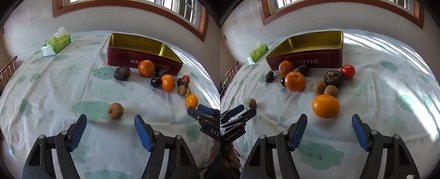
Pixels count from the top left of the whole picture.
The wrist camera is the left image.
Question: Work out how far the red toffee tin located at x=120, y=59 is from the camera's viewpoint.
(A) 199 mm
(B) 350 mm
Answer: (A) 199 mm

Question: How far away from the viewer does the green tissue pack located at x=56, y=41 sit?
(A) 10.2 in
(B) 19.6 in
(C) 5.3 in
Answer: (A) 10.2 in

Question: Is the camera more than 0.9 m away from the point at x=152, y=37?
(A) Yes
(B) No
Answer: (B) No

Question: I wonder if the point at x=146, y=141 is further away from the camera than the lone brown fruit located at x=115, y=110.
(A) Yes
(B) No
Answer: (B) No

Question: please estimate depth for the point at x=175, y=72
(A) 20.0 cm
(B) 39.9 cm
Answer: (A) 20.0 cm

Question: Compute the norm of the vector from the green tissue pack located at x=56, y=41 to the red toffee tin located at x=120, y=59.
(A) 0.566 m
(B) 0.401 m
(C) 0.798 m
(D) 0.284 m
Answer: (D) 0.284 m

